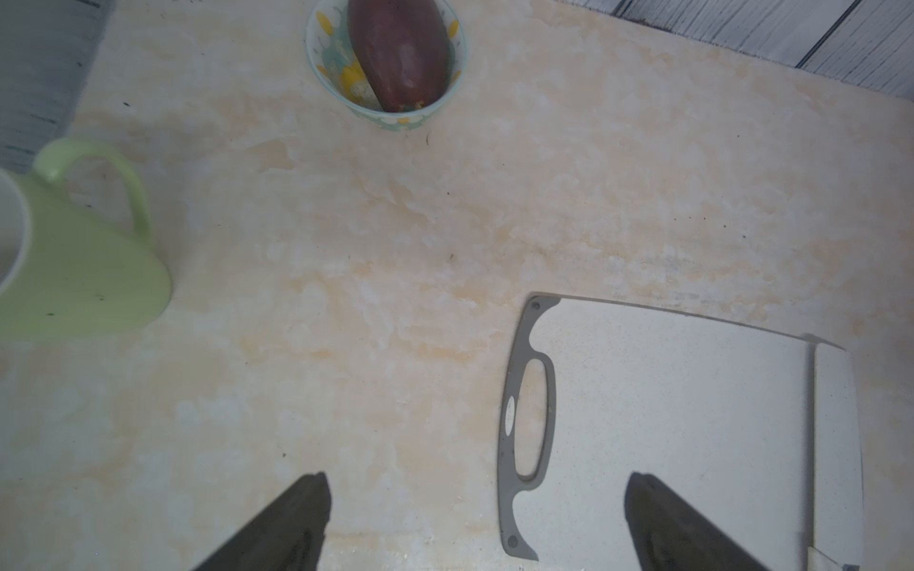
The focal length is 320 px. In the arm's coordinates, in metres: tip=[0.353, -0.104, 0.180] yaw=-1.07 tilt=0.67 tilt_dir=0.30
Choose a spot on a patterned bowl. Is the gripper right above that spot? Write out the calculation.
Patterned bowl: pixel (391, 115)
Going straight down, the gripper lands at: (432, 404)
Gap right in the image ~ -0.037 m
Gap up in the image ~ 0.198 m
Image right, in the arm's axes = (cos(yaw), sin(yaw)) = (cos(-1.07), sin(-1.07)) = (0.480, -0.877)
Image up, in the arm's axes = (-sin(yaw), cos(yaw)) = (0.877, 0.480)
Move = gap right * image right + gap up * image up = -0.037 * (0.480, -0.877) + 0.198 * (0.877, 0.480) = (0.156, 0.127) m
Goal = tip + move = (0.353, -0.104) + (0.156, 0.127) = (0.509, 0.023) m
Length of the move = sqrt(0.156**2 + 0.127**2) = 0.201 m
Lined up (within 0.02 m)? 0.201 >= 0.02, so no
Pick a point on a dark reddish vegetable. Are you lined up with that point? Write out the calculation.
Dark reddish vegetable: pixel (400, 54)
Going straight down, the gripper lands at: (432, 404)
Gap right in the image ~ -0.030 m
Gap up in the image ~ 0.231 m
Image right, in the arm's axes = (cos(yaw), sin(yaw)) = (cos(-1.07), sin(-1.07)) = (0.480, -0.877)
Image up, in the arm's axes = (-sin(yaw), cos(yaw)) = (0.877, 0.480)
Move = gap right * image right + gap up * image up = -0.030 * (0.480, -0.877) + 0.231 * (0.877, 0.480) = (0.188, 0.137) m
Goal = tip + move = (0.353, -0.104) + (0.188, 0.137) = (0.541, 0.033) m
Length of the move = sqrt(0.188**2 + 0.137**2) = 0.233 m
Lined up (within 0.02 m)? 0.233 >= 0.02, so no
